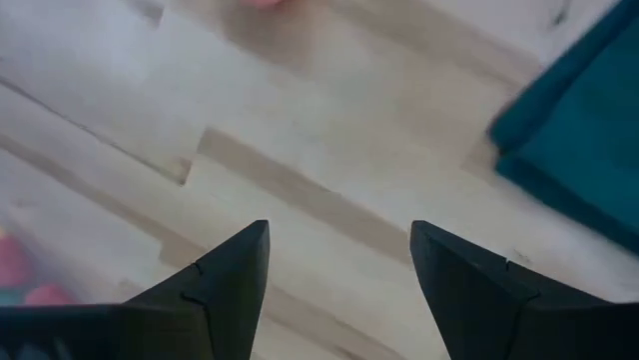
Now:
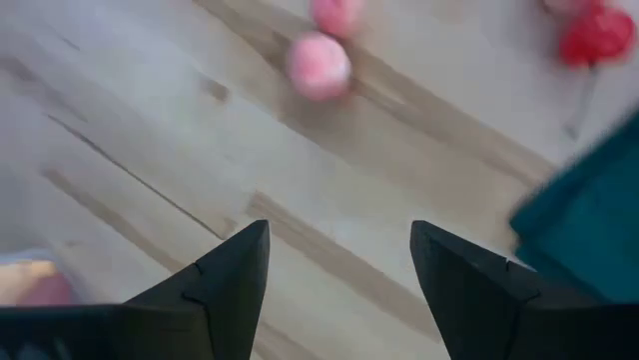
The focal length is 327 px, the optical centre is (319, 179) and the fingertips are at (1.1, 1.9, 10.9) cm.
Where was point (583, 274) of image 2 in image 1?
[569, 182]
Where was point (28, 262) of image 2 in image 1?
out of view
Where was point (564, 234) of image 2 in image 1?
[548, 138]
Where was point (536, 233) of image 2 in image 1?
[518, 142]
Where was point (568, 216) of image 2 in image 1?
[553, 117]
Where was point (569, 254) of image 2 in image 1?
[554, 161]
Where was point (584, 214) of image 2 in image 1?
[571, 113]
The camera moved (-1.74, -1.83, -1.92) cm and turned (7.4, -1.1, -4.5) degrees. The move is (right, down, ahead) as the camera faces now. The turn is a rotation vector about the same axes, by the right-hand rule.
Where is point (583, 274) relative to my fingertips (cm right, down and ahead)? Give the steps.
In image 1: (569, 182)
Lens distortion: small
Without the rotation = (569, 182) rotated by (-7.4, 1.1, 4.5) degrees = (580, 245)
Disparity in y = 245 − 274 = -29 px
Pixels from centre = 245 − 179 = 66 px
Depth = (focal length × move down − pixels from centre × move ahead) / disparity = (327 × (-1.83) − 66 × (-1.92)) / (-29) = (-598.41 − (-126.72)) / (-29) = -471.69 / (-29) = 16.3 cm
Right of the camera ≈ 13.4 cm
Down from the camera ≈ 4.8 cm
Offset = (right, down, depth) − fingertips = (13.4, 4.8, 16.3) − (1.1, 1.9, 10.9) = (12.3, 2.9, 5.4) cm
Between the fingers? no
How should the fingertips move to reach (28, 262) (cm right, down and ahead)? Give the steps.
In image 1: out of view, so can't triangulate
Depth by eye ≈ 23.9 cm
Right of the camera ≈ -21.6 cm
Down from the camera ≈ 6.2 cm
Offset = (right, down, depth) − fingertips = (-21.6, 6.2, 23.9) − (1.1, 1.9, 10.9) = (-22.7, 4.3, 13.0) cm
Between the fingers? no
